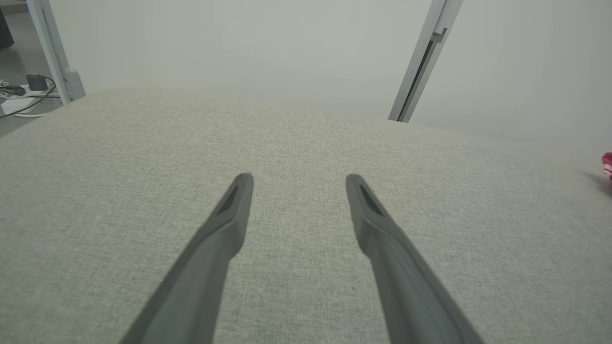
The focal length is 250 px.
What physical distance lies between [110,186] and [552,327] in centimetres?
36.7

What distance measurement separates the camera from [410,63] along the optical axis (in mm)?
644

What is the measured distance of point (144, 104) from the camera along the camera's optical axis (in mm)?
356

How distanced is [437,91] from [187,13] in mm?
706

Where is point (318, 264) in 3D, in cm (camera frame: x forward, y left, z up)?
(18.2, -0.9, -6.7)

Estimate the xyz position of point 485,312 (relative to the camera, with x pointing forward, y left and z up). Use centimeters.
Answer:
(17.4, -12.9, -10.1)

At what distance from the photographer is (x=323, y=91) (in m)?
0.710

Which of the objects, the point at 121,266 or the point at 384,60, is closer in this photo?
the point at 121,266

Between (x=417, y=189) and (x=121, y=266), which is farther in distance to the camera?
(x=417, y=189)

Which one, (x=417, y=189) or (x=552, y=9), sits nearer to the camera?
(x=417, y=189)

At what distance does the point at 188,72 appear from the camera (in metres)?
0.708

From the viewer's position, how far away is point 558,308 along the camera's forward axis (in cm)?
18.2

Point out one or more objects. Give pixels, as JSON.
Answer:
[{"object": "power strip", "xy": [18, 104]}]

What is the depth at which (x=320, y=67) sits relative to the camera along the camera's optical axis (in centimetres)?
66.7

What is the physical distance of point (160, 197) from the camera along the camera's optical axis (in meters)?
0.209

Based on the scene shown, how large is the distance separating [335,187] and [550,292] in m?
0.196

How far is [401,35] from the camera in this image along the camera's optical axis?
1.982 feet

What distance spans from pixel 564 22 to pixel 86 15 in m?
1.242
